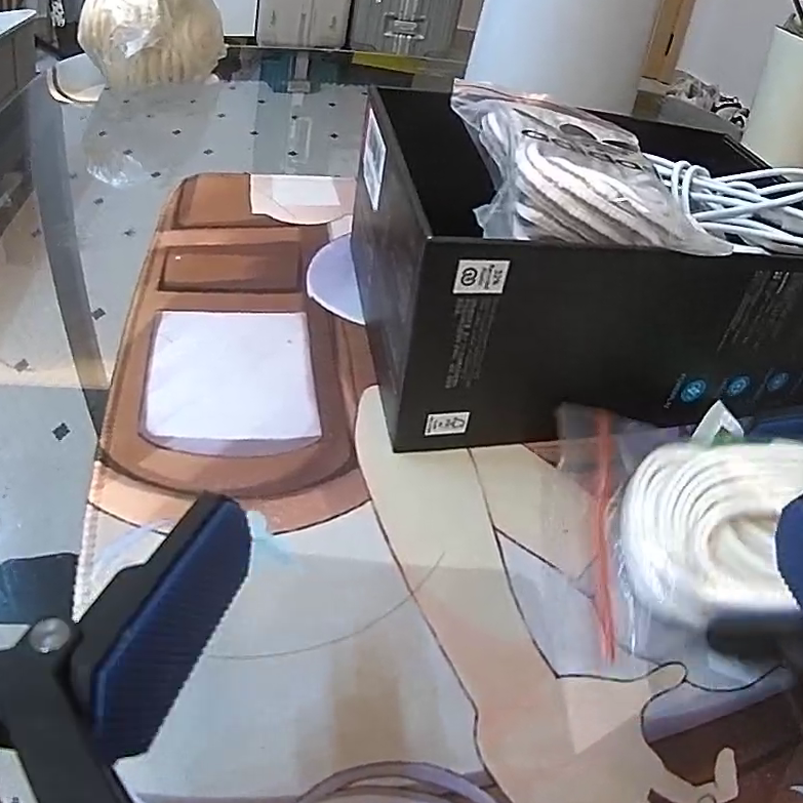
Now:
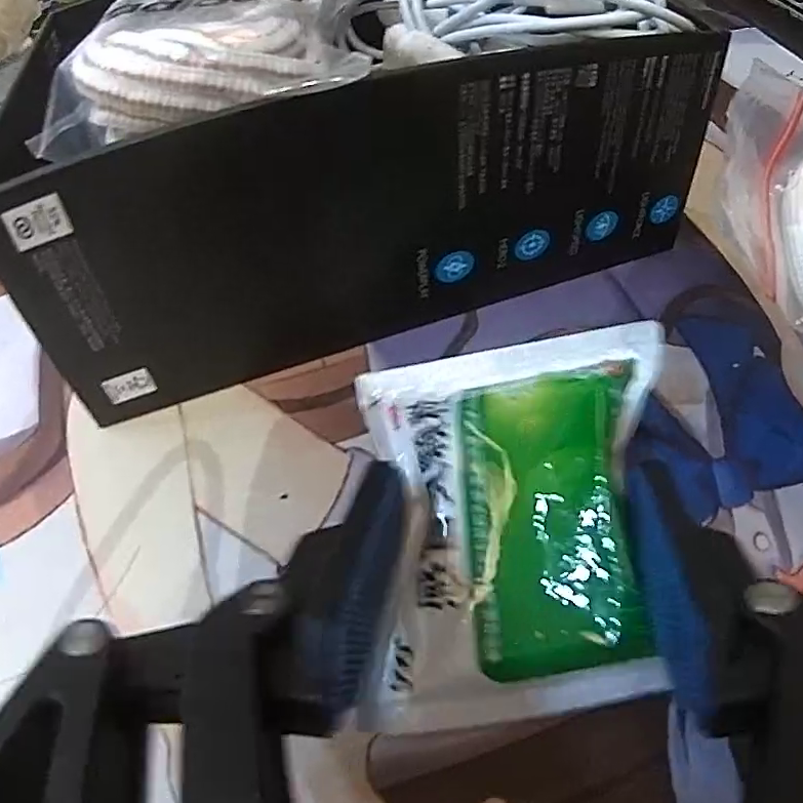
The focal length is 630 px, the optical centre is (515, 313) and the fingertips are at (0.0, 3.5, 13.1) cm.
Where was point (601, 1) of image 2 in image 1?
out of view
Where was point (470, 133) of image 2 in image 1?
[746, 302]
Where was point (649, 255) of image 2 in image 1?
[794, 406]
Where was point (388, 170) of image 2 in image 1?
[696, 315]
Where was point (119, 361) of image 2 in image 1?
[454, 401]
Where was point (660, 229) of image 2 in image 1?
out of view
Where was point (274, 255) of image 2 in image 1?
[604, 352]
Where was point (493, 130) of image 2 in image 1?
[757, 303]
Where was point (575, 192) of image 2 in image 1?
[775, 355]
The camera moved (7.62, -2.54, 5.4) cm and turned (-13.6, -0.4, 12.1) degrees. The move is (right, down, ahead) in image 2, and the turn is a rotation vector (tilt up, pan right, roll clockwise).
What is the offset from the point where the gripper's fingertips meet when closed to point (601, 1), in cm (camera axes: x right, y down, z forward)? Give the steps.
In image 1: out of view, so can't triangulate
Estimated depth ≈ 13.4 cm
Right of the camera ≈ 2.0 cm
Down from the camera ≈ -7.3 cm
From the fingertips = (right, down, depth) - fingertips = (2.0, -7.3, 13.4) - (0.0, 3.5, 13.1) = (2.0, -10.8, 0.3) cm
Would closing now pinch that exact spot? no
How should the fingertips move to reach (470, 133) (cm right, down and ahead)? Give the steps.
In image 1: (746, 302)
Lens distortion: small
Corrected for the turn = (746, 302) rotated by (13.6, 0.4, -12.1) degrees = (737, 98)
Disparity in x = 737 - 470 = 267 px
Pixels from centre = 737 - 515 = 222 px
Depth = (focal length · move right - pixels from centre · move ahead) / disparity = (630 · 7.62 - 222 · 5.4) / 267 = (4800.6 - 1198.8) / 267 = 3601.8 / 267 = 13.5 cm
Right of the camera = (x - centre x) · depth / focal length = (470 - 515) · 13.5 / 630 = -1.0 cm
Down from the camera = (y - centre y) · depth / focal length = (133 - 313) · 13.5 / 630 = -3.9 cm
From the fingertips = (right, down, depth) - fingertips = (-1.0, -3.9, 13.5) - (0.0, 3.5, 13.1) = (-1.0, -7.4, 0.4) cm
Would closing now pinch that exact spot? no
